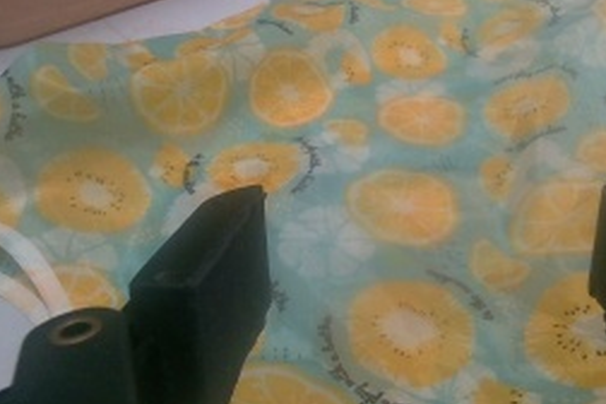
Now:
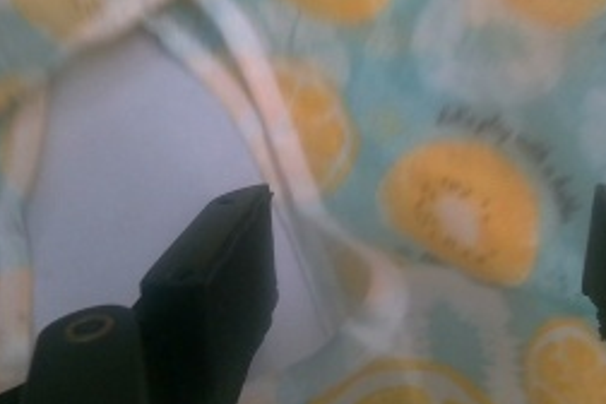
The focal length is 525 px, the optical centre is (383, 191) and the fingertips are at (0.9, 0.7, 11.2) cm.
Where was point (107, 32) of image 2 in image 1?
out of view
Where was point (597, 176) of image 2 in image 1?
[294, 273]
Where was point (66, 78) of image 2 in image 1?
out of view
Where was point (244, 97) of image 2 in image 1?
[35, 297]
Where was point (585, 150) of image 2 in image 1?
[283, 260]
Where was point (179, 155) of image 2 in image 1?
out of view
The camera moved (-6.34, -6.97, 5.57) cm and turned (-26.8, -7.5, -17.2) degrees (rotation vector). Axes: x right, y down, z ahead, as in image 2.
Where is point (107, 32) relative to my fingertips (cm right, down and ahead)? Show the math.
Same point in image 1: out of view, so can't triangulate
Depth by eye ≈ 16.3 cm
Right of the camera = (x − centre x) × depth / focal length = (107 − 383) × 16.3 / 525 = -8.6 cm
Down from the camera = (y − centre y) × depth / focal length = (32 − 191) × 16.3 / 525 = -4.9 cm
From the fingertips = (right, down, depth) − fingertips = (-8.6, -4.9, 16.3) − (0.9, 0.7, 11.2) = (-9.5, -5.6, 5.1) cm
Between the fingers? no
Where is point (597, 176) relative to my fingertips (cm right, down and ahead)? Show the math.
Same point in image 1: (294, 273)
Lens distortion: small
With the camera's turn undone = (294, 273) rotated by (26.8, 7.5, 17.2) degrees = (379, 4)
Disparity in x = 379 − 597 = -218 px
Pixels from centre = 379 − 383 = -4 px
Depth = (focal length × move right − pixels from centre × move ahead) / disparity = (525 × (-6.34) − (-4) × 5.57) / (-218) = (-3328.5 − (-22.28)) / (-218) = -3306.22 / (-218) = 15.2 cm
Right of the camera = (x − centre x) × depth / focal length = (597 − 383) × 15.2 / 525 = 6.2 cm
Down from the camera = (y − centre y) × depth / focal length = (176 − 191) × 15.2 / 525 = -0.4 cm
From the fingertips = (right, down, depth) − fingertips = (6.2, -0.4, 15.2) − (0.9, 0.7, 11.2) = (5.3, -1.1, 4.0) cm
Between the fingers? no
